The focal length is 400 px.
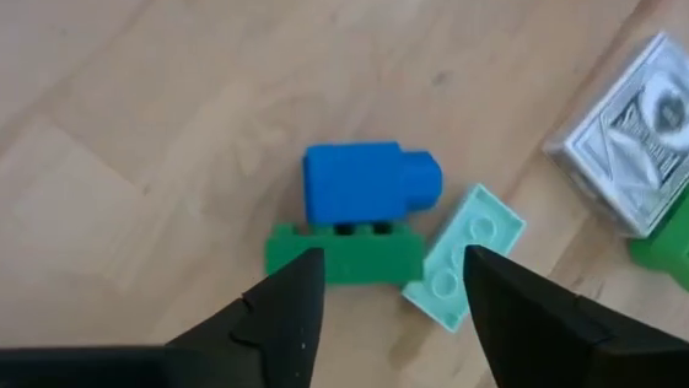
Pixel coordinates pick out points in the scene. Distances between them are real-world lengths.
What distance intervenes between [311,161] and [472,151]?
3.65 inches

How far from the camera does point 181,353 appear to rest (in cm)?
3.8

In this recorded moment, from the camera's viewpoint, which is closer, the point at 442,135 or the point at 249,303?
the point at 249,303

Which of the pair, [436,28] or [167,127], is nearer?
[167,127]

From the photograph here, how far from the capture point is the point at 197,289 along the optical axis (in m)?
0.177

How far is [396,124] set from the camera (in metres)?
0.198

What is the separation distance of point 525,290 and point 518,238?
0.143m

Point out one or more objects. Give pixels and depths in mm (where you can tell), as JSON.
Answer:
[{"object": "green brick", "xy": [343, 256], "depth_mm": 157}, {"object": "pale green plate", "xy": [463, 257]}, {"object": "card pack", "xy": [641, 133], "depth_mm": 201}, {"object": "blue brick", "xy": [365, 184], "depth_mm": 160}]

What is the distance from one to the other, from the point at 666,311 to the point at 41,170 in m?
0.325

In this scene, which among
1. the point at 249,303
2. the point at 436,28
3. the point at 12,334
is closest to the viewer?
the point at 249,303

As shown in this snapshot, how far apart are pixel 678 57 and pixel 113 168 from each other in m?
0.292

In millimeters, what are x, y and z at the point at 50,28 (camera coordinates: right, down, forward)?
(-126, -71, 172)

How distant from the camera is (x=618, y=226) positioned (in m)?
0.208

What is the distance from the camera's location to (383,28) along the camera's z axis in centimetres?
19.9

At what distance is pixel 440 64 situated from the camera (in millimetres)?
204

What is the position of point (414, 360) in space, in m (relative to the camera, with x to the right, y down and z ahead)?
(0.034, 0.081, 0.193)

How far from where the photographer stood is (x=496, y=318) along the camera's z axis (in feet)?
0.278

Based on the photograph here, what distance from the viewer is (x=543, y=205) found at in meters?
0.210
